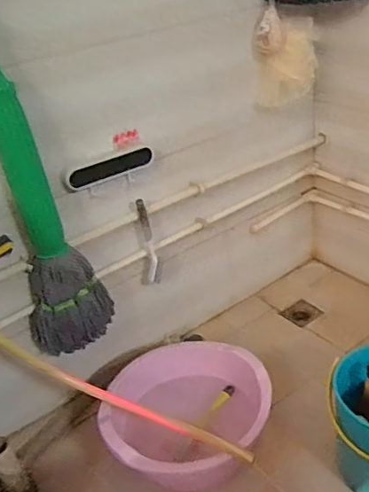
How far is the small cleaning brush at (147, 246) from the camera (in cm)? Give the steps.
Opposite edges: (142, 199), (153, 284)
Real span across the view ~ 22.3 cm
Span in pixels = sqrt((153 - 142)**2 + (284 - 199)**2) = 86 px
Focal length ~ 520 px
Depth = focal length * real span / span in pixels = 520 * 22.3 / 86 = 134.8 cm
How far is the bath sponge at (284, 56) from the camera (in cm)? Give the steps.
Opposite edges: (271, 4), (280, 107)
Real span across the view ~ 28.3 cm
Span in pixels = sqrt((280 - 271)**2 + (107 - 4)**2) = 103 px
Depth = focal length * real span / span in pixels = 520 * 28.3 / 103 = 142.9 cm
